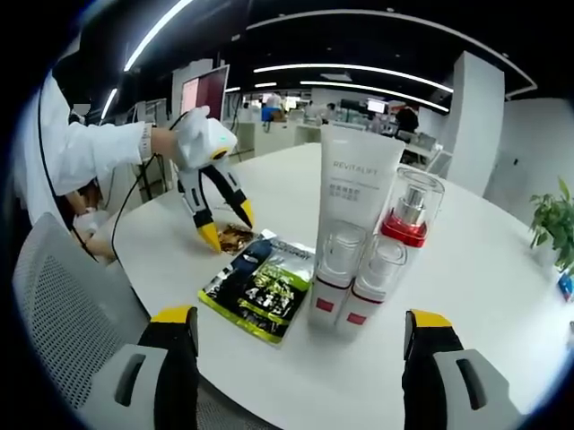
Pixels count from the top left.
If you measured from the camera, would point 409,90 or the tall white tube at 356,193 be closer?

The tall white tube at 356,193.

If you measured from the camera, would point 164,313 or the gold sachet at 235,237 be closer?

Point 164,313.

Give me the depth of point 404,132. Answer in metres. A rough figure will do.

2.66m.

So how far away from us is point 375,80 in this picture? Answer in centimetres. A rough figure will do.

354cm.

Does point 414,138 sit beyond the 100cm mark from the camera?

Yes.

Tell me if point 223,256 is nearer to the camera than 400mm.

Yes.

